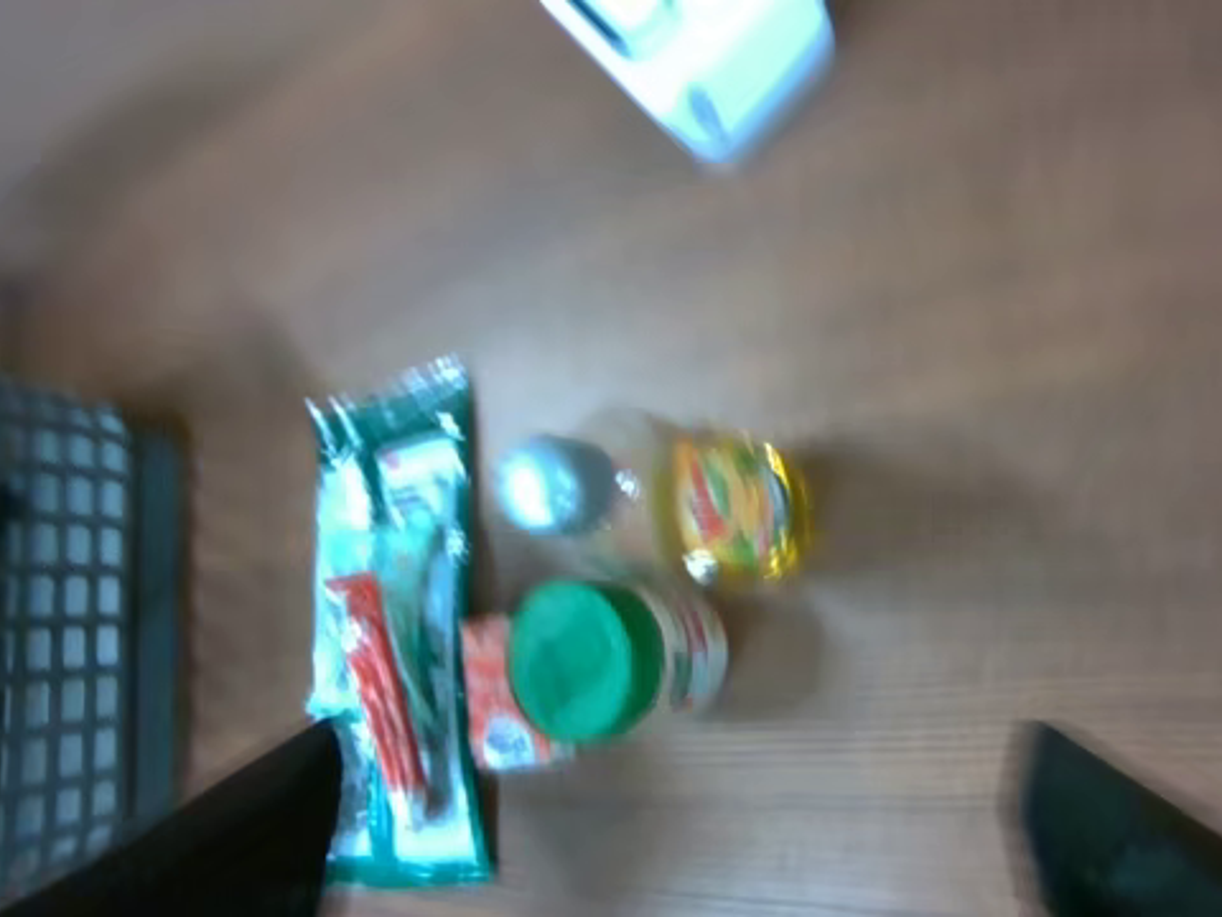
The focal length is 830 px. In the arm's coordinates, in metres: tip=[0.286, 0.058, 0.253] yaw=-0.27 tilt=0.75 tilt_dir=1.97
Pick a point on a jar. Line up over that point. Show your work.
Jar: pixel (599, 475)
Spot straight below the gripper: (1025, 630)
Error right in the image ≈ -0.099 m
Error up in the image ≈ 0.051 m
Image right, in the arm's axes = (cos(yaw), sin(yaw)) = (cos(-0.27), sin(-0.27)) = (0.964, -0.267)
Image up, in the arm's axes = (-sin(yaw), cos(yaw)) = (0.267, 0.964)
Move = error right · image right + error up · image up = -0.099 · (0.964, -0.267) + 0.051 · (0.267, 0.964) = (-0.082, 0.076) m
Goal = tip + move = (0.286, 0.058) + (-0.082, 0.076) = (0.204, 0.134) m
Length of the move = √((-0.082)² + 0.076²) = 0.112 m
Lined up already (within 0.02 m)? 0.112 ≥ 0.02, so no
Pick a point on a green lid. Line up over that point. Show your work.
Green lid: pixel (586, 640)
Spot straight below the gripper: (1025, 630)
Error right in the image ≈ -0.153 m
Error up in the image ≈ -0.006 m
Image right, in the arm's axes = (cos(yaw), sin(yaw)) = (cos(-0.27), sin(-0.27)) = (0.964, -0.267)
Image up, in the arm's axes = (-sin(yaw), cos(yaw)) = (0.267, 0.964)
Move = error right · image right + error up · image up = -0.153 · (0.964, -0.267) + (-0.006) · (0.267, 0.964) = (-0.149, 0.035) m
Goal = tip + move = (0.286, 0.058) + (-0.149, 0.035) = (0.137, 0.093) m
Length of the move = √((-0.149)² + 0.035²) = 0.153 m
Lined up already (within 0.02 m)? 0.153 ≥ 0.02, so no
